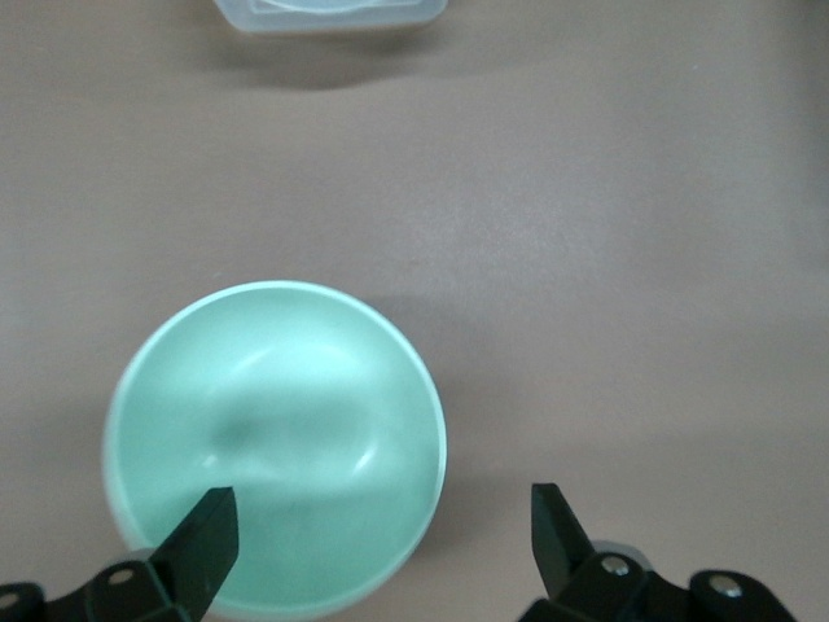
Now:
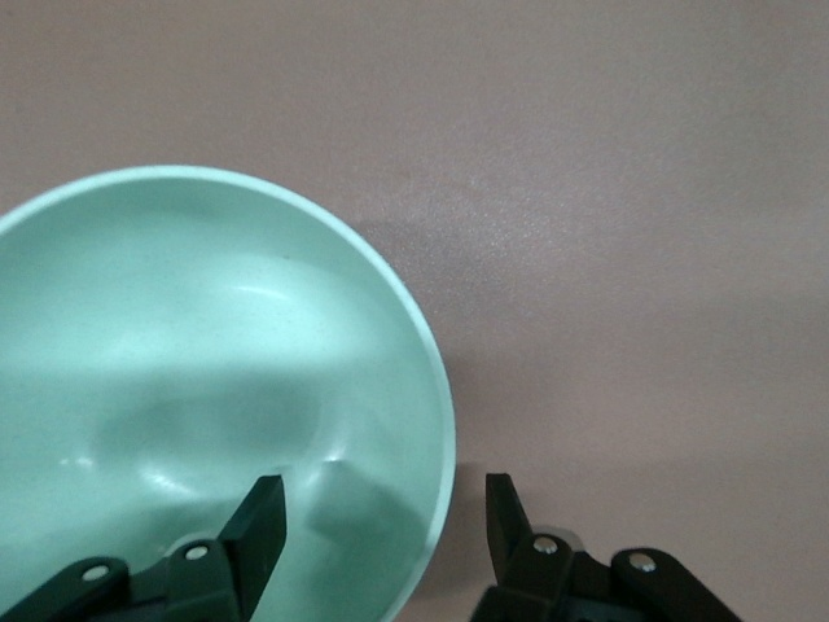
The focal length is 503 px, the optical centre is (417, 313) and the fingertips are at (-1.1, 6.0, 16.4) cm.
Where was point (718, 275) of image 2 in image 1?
[638, 328]
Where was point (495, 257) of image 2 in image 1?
[478, 318]
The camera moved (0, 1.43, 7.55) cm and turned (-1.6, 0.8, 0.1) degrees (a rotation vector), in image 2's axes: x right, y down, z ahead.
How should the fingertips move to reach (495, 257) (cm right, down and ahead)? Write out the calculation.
Same point in image 1: (478, 318)
Lens distortion: small
With the camera's turn undone = (478, 318) rotated by (1.6, -0.8, -0.1) degrees = (471, 304)
Disparity in y = 304 - 257 = 47 px
Pixels from centre = 304 - 313 = -9 px
Depth = (focal length · move down - pixels from centre · move ahead) / disparity = (503 · 1.43 - (-9) · 7.55) / 47 = (719.29 - (-67.95)) / 47 = 787.24 / 47 = 16.7 cm
Right of the camera = (x - centre x) · depth / focal length = (495 - 417) · 16.7 / 503 = 2.6 cm
Down from the camera = (y - centre y) · depth / focal length = (257 - 313) · 16.7 / 503 = -1.9 cm
Offset = (right, down, depth) - fingertips = (2.6, -1.9, 16.7) - (-1.1, 6.0, 16.4) = (3.7, -7.9, 0.3) cm
Between the fingers? no
